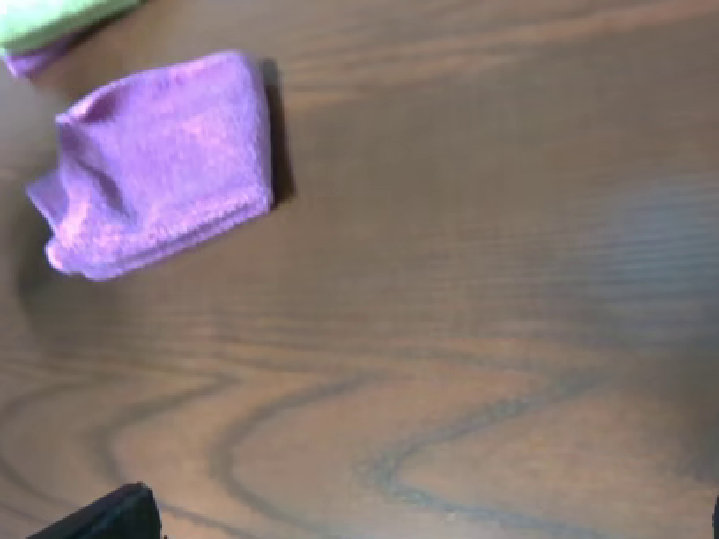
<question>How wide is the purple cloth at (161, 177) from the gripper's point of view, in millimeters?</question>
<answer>160 millimeters</answer>
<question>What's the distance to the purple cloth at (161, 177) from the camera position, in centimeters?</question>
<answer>35.0 centimeters</answer>
